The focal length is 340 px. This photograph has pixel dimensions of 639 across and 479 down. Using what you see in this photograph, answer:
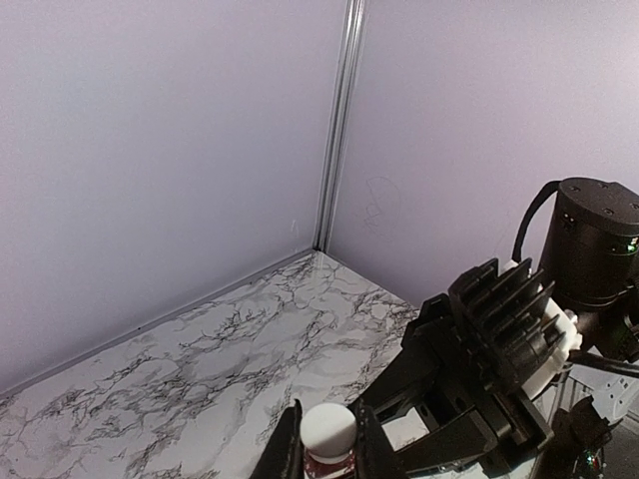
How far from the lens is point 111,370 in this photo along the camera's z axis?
490mm

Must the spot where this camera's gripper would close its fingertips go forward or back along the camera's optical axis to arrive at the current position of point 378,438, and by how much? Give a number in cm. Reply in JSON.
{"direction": "back", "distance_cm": 2.0}

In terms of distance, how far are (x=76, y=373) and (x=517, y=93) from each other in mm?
959

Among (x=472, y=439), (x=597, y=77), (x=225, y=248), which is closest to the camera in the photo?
(x=472, y=439)

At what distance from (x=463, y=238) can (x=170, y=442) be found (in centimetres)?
67.9

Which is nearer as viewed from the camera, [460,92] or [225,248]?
[460,92]

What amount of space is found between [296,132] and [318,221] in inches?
11.09

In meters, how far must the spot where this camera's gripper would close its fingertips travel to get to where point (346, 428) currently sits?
0.02

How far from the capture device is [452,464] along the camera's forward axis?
0.430 ft

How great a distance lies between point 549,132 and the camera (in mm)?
501

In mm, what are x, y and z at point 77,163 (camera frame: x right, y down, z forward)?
(-374, -125, 404)

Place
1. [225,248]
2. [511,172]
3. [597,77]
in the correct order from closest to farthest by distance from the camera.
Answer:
1. [597,77]
2. [511,172]
3. [225,248]

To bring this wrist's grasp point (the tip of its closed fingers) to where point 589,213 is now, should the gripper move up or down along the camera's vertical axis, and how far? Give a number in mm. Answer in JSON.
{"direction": "up", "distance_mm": 69}

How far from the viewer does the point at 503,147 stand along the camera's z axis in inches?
22.55

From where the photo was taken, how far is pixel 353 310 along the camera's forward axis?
732 mm

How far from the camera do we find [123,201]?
1.610 ft

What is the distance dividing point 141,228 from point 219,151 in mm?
203

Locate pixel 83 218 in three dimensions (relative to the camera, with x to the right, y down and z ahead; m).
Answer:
(-0.389, -0.045, 0.444)

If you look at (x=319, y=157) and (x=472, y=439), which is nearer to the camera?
(x=472, y=439)

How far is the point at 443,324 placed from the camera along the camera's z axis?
163mm

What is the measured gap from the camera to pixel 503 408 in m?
0.13

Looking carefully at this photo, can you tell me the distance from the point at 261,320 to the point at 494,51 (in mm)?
709

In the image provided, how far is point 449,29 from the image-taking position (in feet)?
1.82

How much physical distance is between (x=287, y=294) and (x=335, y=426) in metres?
0.68

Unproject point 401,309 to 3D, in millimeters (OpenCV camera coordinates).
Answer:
(175, 146, 753)

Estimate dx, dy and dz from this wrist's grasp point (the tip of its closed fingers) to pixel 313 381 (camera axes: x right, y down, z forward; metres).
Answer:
(-0.023, 0.183, 0.463)

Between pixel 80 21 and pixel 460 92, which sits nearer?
pixel 80 21
